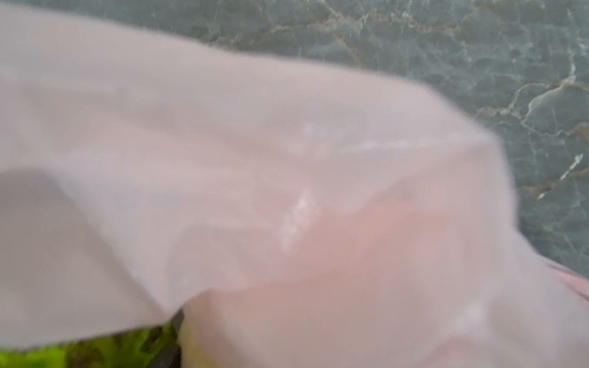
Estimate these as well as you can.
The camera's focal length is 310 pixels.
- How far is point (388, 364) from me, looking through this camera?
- 9.6cm
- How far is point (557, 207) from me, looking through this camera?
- 15.3cm
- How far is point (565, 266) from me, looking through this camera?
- 14.8cm
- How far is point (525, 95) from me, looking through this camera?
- 16.3cm
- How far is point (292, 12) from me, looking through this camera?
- 16.1cm
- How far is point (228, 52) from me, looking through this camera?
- 15.4cm
